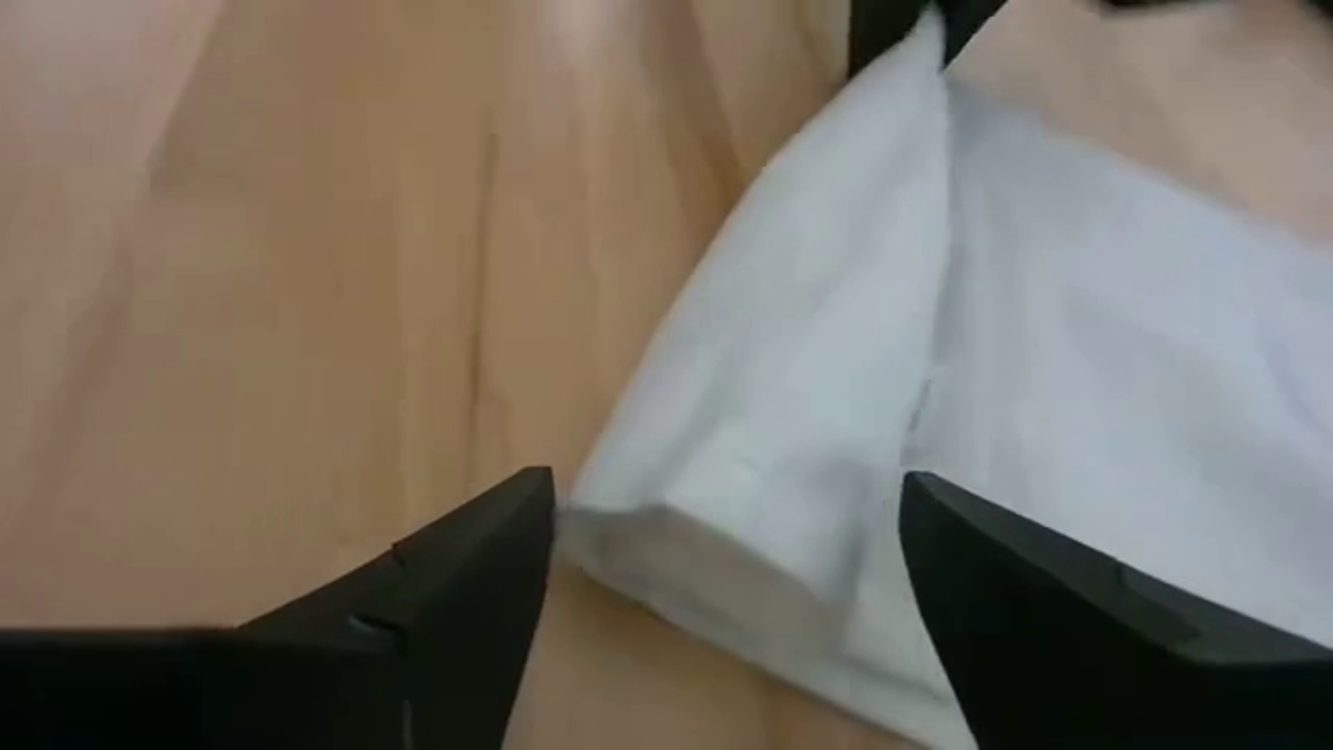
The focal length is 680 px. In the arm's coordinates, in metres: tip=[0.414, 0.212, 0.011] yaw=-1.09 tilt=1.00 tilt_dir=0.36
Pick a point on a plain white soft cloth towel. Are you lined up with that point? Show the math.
Plain white soft cloth towel: pixel (979, 311)
Going straight down, the gripper lands at: (703, 548)
Gap right in the picture ≈ 0.083 m
Gap up in the picture ≈ 0.079 m
Picture right, in the arm's axes = (cos(yaw), sin(yaw)) = (cos(-1.09), sin(-1.09)) = (0.462, -0.887)
Picture up, in the arm's axes = (-sin(yaw), cos(yaw)) = (0.887, 0.462)
Move = gap right × picture right + gap up × picture up = 0.083 × (0.462, -0.887) + 0.079 × (0.887, 0.462) = (0.108, -0.037) m
Goal = tip + move = (0.414, 0.212) + (0.108, -0.037) = (0.522, 0.175) m
Length of the move = √(0.108² + (-0.037)²) = 0.114 m
Lined up (within 0.02 m)? 0.114 ≥ 0.02, so no
